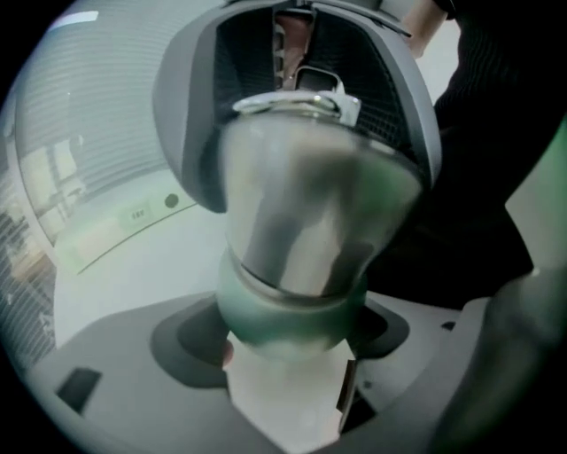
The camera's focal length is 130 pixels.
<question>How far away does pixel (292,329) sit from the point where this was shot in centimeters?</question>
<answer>6</answer>
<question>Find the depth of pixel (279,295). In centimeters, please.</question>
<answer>6</answer>
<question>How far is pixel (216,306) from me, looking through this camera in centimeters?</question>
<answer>8</answer>
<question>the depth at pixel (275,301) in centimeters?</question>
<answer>6</answer>
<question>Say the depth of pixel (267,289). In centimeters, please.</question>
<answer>6</answer>
